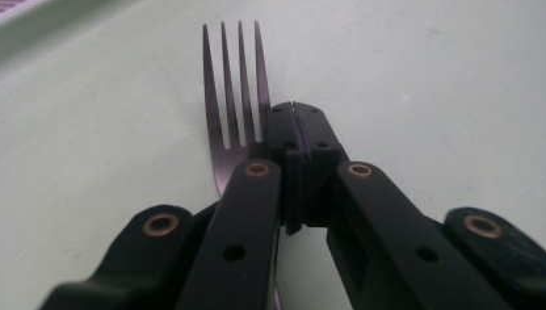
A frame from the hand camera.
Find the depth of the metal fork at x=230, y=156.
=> 97 millimetres
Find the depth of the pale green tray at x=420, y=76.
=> 124 millimetres
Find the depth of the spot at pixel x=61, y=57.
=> 98 millimetres
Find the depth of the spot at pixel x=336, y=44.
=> 119 millimetres
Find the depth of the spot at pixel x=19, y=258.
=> 87 millimetres
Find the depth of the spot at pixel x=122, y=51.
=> 103 millimetres
